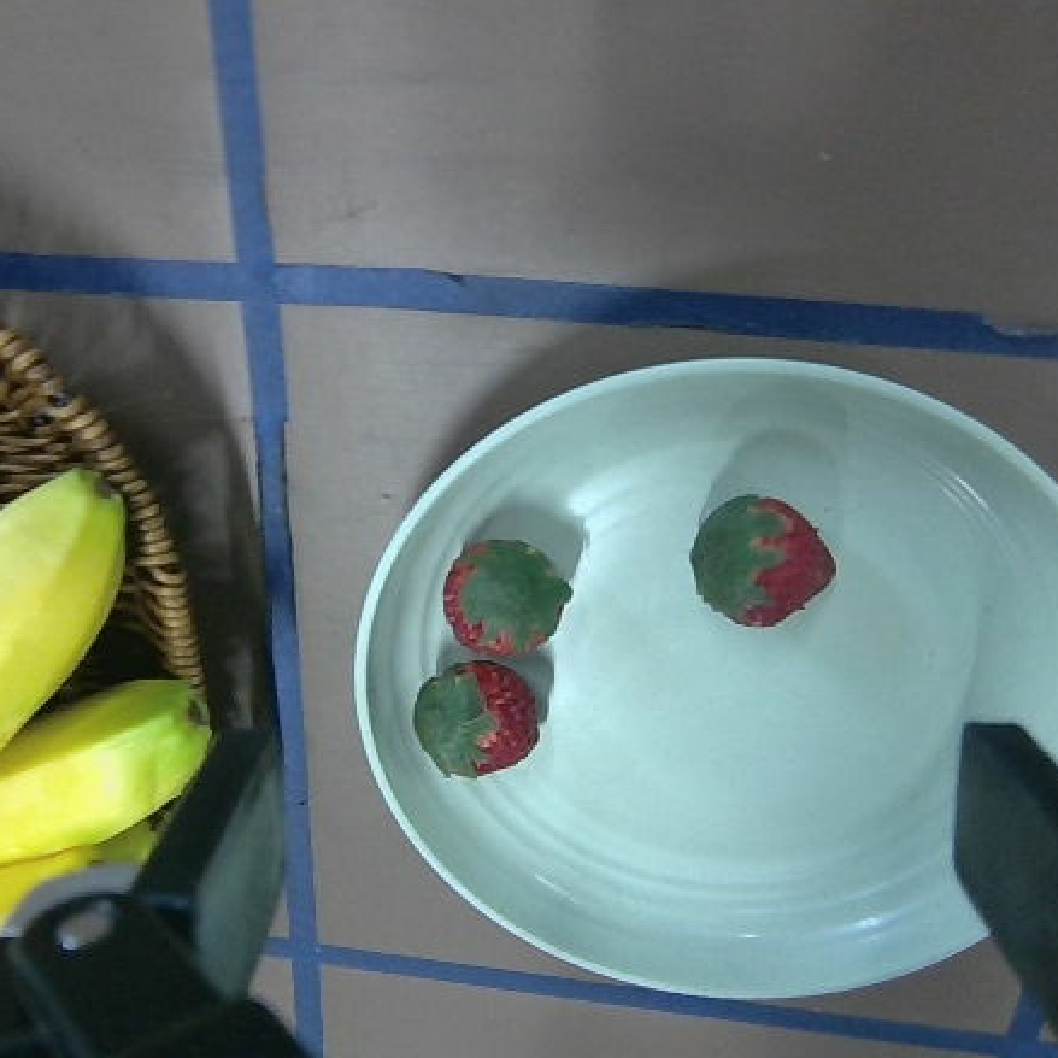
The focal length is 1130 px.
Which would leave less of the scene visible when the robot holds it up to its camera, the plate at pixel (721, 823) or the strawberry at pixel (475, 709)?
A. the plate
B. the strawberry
A.
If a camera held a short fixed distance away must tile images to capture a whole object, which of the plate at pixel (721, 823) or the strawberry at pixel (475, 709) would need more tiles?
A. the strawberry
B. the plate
B.
